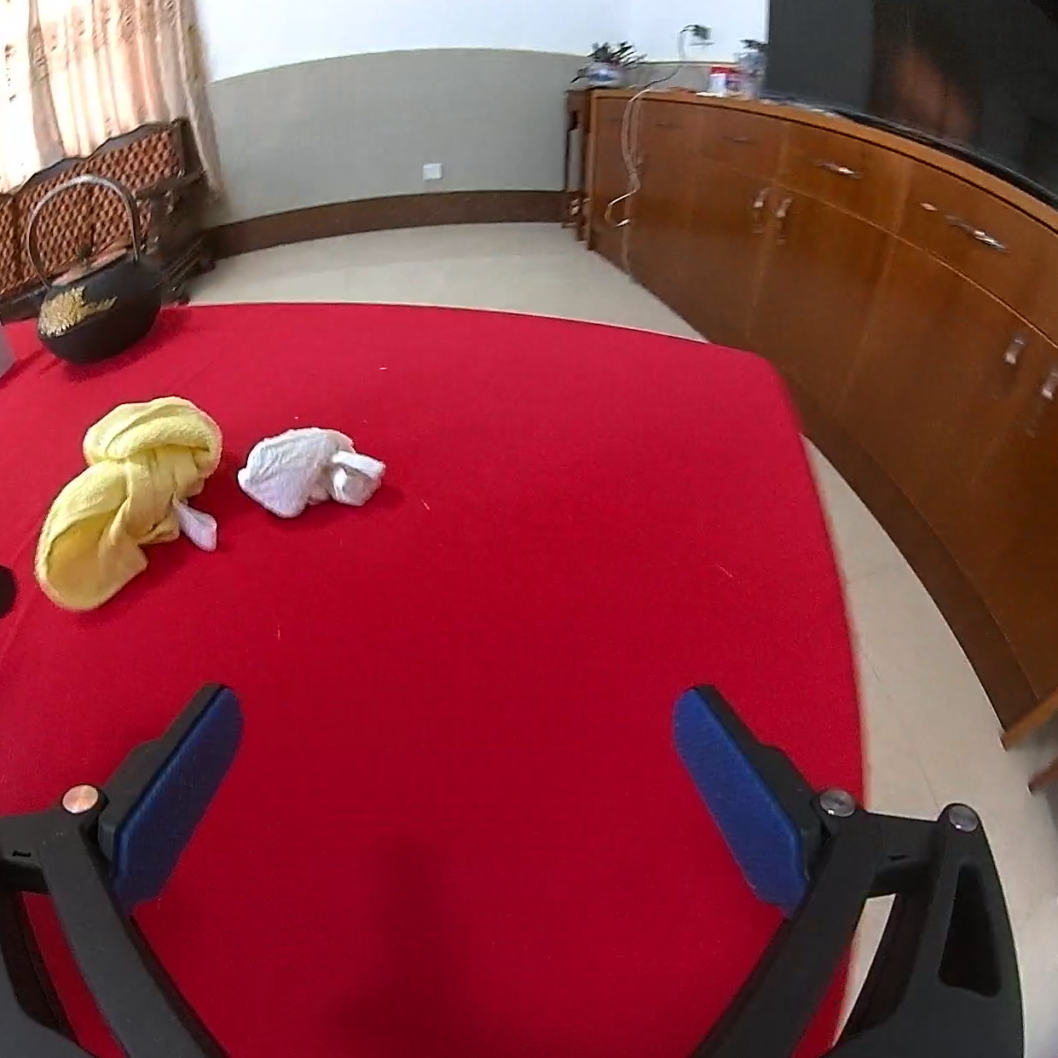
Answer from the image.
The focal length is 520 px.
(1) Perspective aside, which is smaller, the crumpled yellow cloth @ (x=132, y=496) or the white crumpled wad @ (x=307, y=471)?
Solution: the white crumpled wad
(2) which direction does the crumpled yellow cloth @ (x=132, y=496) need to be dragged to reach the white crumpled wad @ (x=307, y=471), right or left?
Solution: right
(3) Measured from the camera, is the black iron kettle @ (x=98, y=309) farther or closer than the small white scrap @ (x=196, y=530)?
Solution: farther
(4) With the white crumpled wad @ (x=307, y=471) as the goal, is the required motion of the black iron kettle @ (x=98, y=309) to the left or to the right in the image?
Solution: right
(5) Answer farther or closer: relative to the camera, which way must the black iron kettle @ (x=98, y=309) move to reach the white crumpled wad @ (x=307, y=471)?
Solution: closer
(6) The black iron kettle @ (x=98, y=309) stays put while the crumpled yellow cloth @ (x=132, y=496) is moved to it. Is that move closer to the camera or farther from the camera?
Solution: farther
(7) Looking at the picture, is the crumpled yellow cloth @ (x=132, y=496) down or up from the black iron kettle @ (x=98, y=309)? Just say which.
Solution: down
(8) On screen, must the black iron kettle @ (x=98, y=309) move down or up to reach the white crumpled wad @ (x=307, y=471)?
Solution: down
